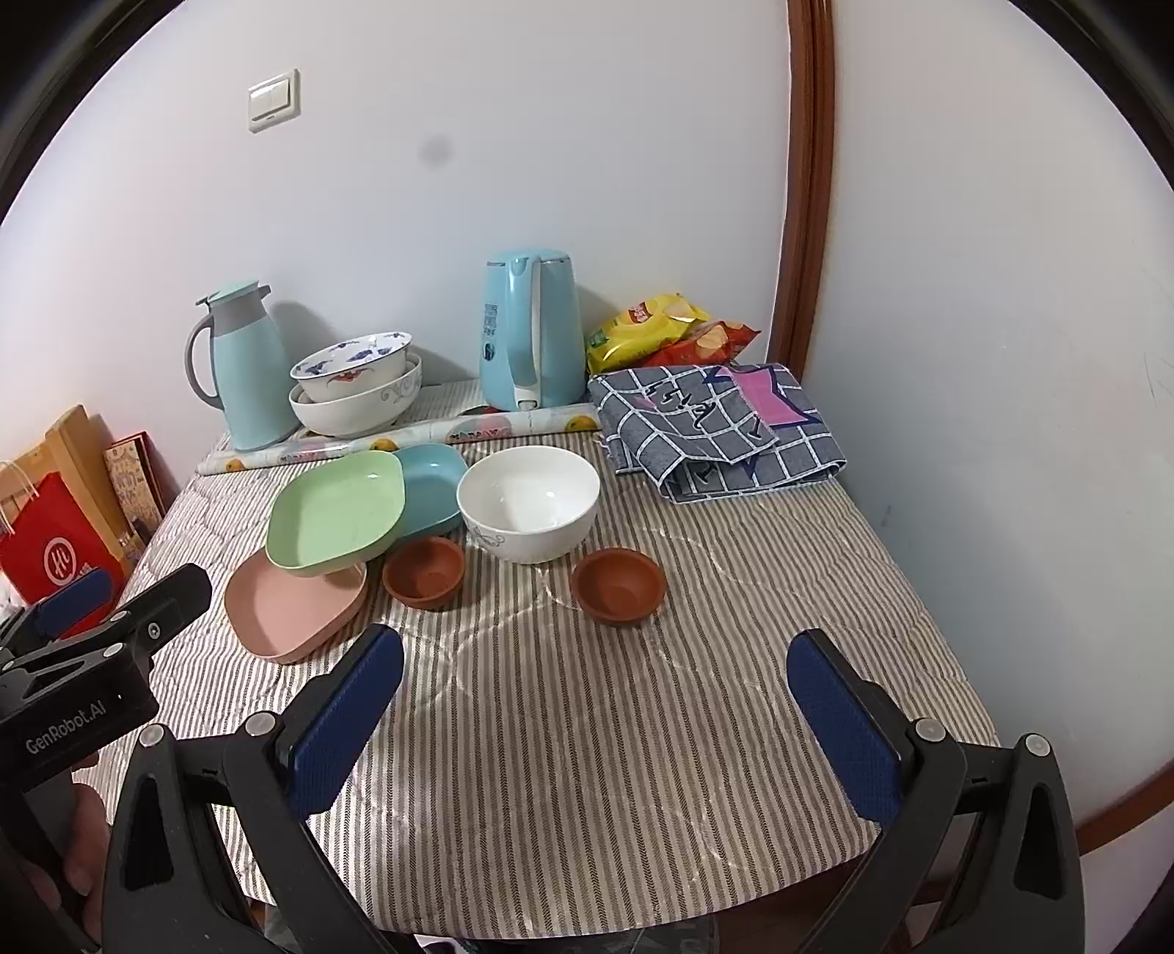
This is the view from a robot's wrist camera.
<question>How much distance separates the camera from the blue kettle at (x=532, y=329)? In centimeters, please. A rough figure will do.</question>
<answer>Approximately 46 centimeters.</answer>
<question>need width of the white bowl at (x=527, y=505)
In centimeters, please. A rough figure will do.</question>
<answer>12 centimeters</answer>
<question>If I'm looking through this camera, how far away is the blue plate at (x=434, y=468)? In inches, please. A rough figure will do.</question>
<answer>About 19 inches from the camera.</answer>
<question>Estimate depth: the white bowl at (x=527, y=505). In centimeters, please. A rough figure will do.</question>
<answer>Roughly 42 centimeters from the viewpoint.</answer>
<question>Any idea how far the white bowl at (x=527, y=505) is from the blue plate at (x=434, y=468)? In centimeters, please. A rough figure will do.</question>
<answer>The distance is about 13 centimeters.</answer>
